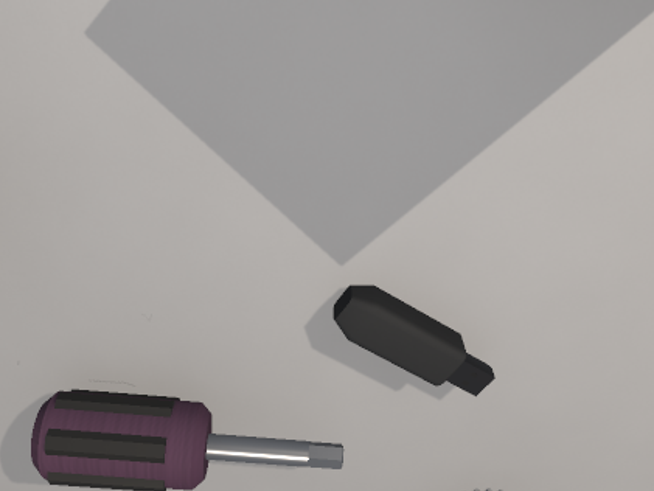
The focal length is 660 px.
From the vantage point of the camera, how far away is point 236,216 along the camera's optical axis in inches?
6.41

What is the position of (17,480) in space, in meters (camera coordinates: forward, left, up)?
(0.208, 0.101, -0.077)

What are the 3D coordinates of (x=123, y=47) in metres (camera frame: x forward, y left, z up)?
(0.143, 0.043, 0.042)

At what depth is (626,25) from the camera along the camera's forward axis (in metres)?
0.142

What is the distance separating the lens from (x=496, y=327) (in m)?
0.180

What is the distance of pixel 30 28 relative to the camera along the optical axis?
0.463ft

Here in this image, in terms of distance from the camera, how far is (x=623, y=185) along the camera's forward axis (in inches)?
6.29

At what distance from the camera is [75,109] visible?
14.9cm

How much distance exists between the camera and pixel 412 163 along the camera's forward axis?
0.157 metres

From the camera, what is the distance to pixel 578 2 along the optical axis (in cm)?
14.0
